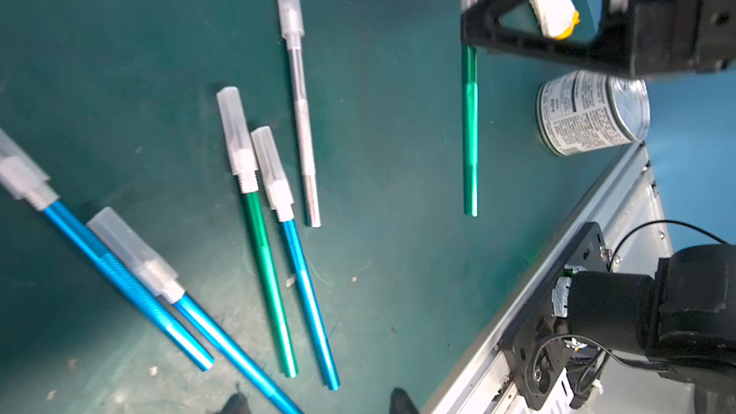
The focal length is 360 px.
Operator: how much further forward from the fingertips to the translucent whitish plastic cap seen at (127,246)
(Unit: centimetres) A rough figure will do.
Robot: 6 centimetres
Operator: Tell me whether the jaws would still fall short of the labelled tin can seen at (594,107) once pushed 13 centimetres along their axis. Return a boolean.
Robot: true
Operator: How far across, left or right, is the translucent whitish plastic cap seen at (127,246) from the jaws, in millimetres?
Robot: left by 81 millimetres
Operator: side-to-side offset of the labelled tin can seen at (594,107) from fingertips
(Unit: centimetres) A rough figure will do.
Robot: right by 23 centimetres
